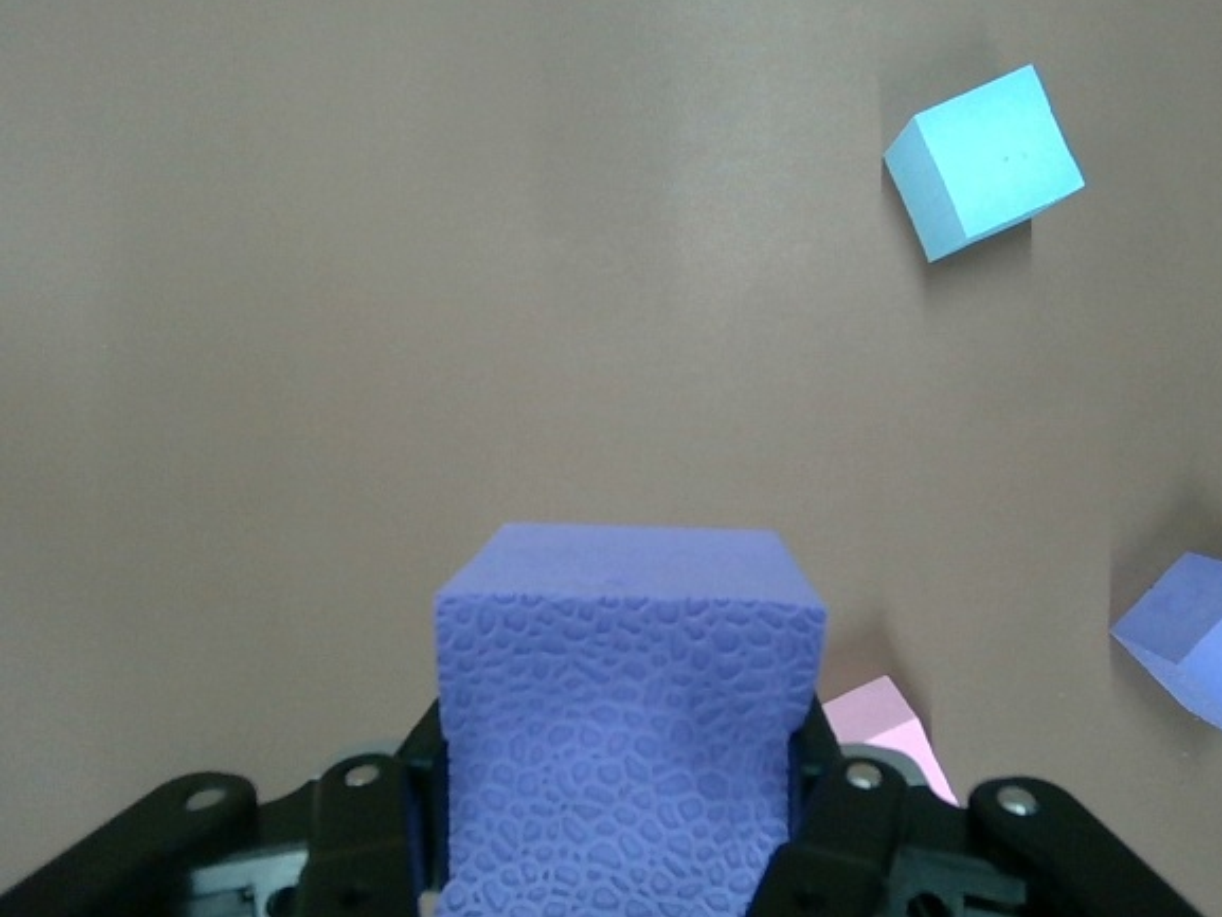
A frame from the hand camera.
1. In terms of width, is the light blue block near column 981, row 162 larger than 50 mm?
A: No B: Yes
B
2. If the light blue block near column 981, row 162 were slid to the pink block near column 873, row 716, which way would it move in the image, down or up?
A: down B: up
A
